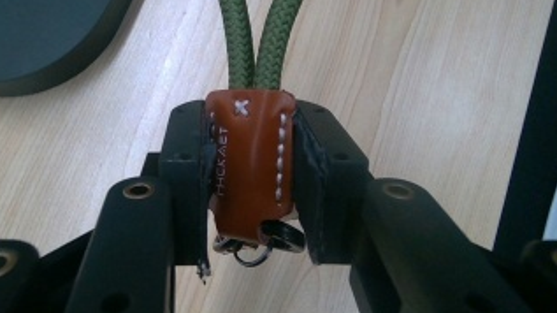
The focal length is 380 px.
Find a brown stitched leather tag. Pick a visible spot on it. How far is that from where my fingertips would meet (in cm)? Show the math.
Where the fingertips would meet: at (240, 122), depth ≈ 10.8 cm
Brown stitched leather tag: at (250, 113), depth ≈ 9.5 cm
Ahead = object depth - fingertip depth = 9.5 - 10.8 = -1.3 cm
Right of the fingertips ≈ 0.2 cm
Down from the fingertips ≈ -0.2 cm
Distance = sqrt(ahead^2 + right^2 + down^2) = sqrt((-1.3)^2 + 0.2^2 + (-0.2)^2) = 1.3 cm
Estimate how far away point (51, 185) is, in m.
0.23
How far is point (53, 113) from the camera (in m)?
0.23
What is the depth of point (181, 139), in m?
0.09
